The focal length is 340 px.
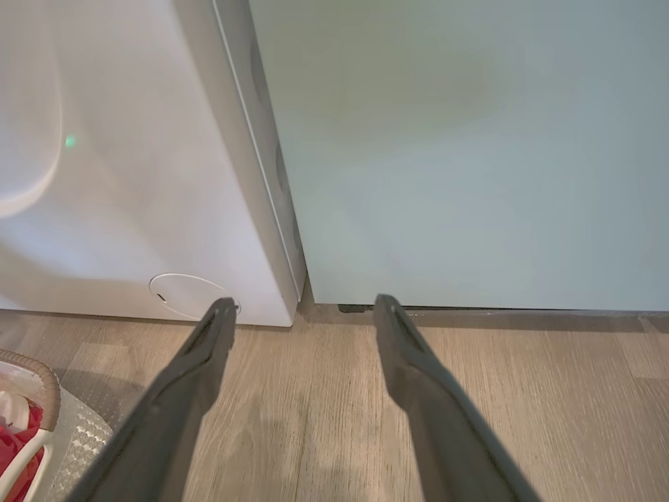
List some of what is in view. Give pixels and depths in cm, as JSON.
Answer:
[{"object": "white washing machine", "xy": [120, 210], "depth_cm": 27.7}, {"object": "pale teal cabinet", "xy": [518, 153], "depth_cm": 22.4}]

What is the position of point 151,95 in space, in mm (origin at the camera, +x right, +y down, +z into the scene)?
(-111, -95, 195)

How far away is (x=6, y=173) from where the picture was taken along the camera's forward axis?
0.275 metres

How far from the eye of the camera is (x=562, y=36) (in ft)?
0.562

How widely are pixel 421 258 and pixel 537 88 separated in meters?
0.156

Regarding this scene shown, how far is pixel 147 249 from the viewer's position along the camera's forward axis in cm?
32.1

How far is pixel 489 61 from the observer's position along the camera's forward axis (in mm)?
182

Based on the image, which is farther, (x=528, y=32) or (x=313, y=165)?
(x=313, y=165)

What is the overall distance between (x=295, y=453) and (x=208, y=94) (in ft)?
1.165

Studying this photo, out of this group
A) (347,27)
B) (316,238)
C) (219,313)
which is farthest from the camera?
(316,238)

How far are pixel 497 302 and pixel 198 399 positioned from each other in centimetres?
35.0

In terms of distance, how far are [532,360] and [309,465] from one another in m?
0.284

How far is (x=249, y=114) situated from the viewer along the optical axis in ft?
0.709

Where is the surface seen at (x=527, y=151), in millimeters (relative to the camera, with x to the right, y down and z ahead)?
(120, -62, 222)

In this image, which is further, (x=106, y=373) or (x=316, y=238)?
(x=106, y=373)

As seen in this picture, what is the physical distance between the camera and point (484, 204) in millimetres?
257

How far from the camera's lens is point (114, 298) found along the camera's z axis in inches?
16.24

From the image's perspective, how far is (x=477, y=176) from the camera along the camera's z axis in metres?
0.238
